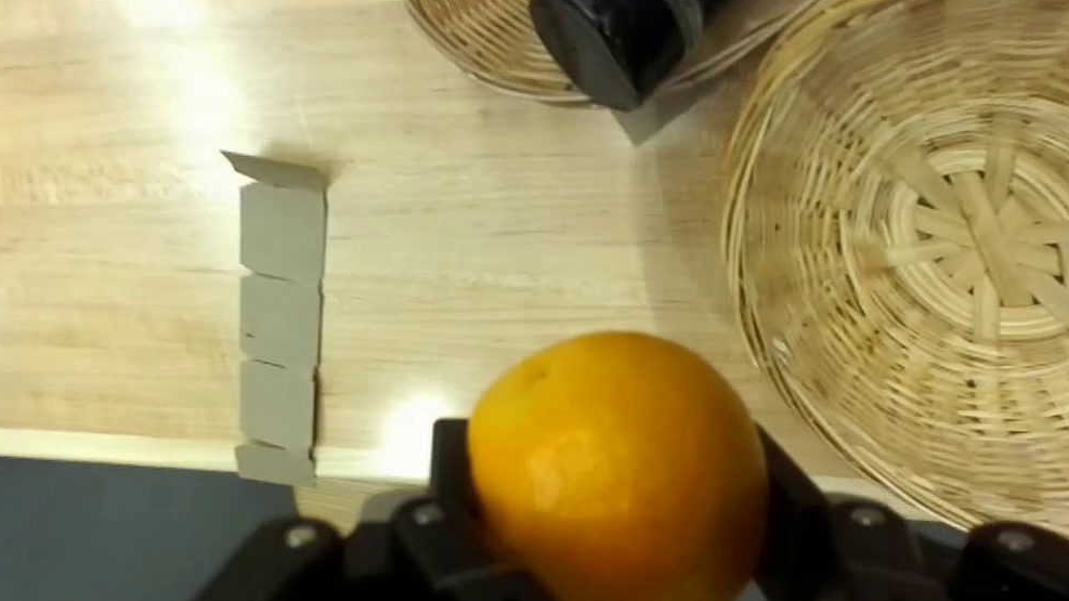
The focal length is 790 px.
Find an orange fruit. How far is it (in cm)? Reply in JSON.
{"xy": [615, 448], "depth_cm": 12.5}
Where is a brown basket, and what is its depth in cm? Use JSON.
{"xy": [938, 205], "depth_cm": 30.4}
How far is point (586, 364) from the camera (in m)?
0.136
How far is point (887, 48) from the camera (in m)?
0.281
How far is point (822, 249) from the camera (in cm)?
31.2
